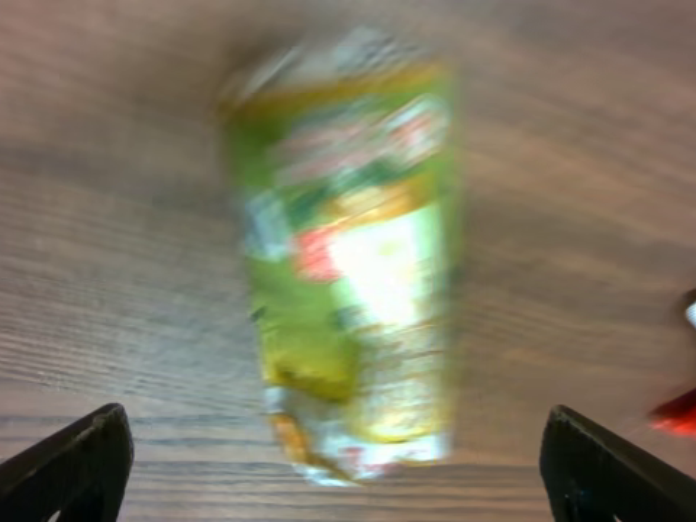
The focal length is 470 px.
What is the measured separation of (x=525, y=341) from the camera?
0.193 metres

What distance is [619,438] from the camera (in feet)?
0.257

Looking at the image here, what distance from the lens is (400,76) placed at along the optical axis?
0.500ft

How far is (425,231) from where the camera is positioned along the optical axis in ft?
0.561

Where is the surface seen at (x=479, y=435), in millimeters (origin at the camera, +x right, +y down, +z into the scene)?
(57, 76, 207)

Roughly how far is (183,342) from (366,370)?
72 millimetres

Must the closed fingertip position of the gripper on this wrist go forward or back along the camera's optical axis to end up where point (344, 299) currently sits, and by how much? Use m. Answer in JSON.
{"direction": "forward", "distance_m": 0.081}

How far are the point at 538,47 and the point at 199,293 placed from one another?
0.471 ft

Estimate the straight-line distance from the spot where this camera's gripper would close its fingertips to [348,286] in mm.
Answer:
83

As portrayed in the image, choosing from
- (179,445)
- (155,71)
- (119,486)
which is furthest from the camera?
(179,445)

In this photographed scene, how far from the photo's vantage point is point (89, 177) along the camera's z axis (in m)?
0.152

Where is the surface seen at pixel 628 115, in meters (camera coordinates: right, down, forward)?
(0.098, -0.051, 0.166)

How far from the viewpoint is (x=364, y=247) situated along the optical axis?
0.557 ft

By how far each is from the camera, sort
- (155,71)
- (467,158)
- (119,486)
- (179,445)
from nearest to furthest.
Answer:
1. (119,486)
2. (155,71)
3. (467,158)
4. (179,445)

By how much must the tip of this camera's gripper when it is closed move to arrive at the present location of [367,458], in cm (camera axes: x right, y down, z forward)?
(1.2, 5.2, 11.0)

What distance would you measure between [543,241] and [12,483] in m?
0.171

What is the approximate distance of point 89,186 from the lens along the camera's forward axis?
0.153m

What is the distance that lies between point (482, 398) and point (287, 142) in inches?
5.19

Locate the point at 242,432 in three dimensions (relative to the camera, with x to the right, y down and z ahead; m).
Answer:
(-0.044, 0.071, 0.193)

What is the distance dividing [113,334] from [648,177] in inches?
8.12

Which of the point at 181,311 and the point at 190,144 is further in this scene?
the point at 181,311

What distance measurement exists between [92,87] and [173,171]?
1.36 inches

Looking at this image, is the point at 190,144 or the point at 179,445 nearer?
the point at 190,144

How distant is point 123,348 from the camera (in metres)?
0.174

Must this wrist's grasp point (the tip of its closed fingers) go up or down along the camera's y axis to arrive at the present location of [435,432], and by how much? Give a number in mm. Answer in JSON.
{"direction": "down", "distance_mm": 40}

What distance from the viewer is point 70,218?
155 millimetres
